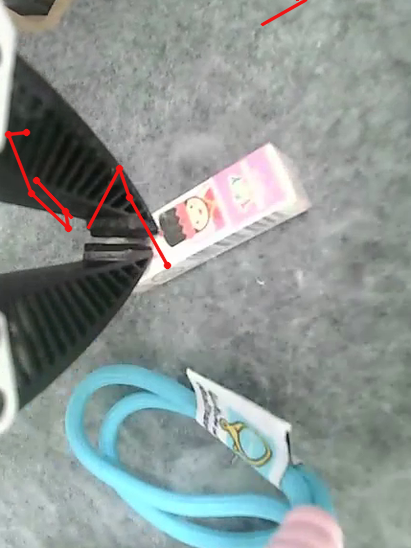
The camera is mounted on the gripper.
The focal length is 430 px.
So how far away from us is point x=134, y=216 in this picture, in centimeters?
11.5 centimeters.
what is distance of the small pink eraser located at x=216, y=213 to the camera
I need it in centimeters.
11.0 centimeters.
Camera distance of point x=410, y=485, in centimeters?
10.6 centimeters.
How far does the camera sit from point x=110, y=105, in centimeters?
13.8 centimeters.
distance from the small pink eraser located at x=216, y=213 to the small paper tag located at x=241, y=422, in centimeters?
5.5 centimeters.
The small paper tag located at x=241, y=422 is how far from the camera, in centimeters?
11.4 centimeters.
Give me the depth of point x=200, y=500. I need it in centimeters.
12.9 centimeters.
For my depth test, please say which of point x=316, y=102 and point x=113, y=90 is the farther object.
Point x=113, y=90.
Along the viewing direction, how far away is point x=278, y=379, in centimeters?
11.9 centimeters.
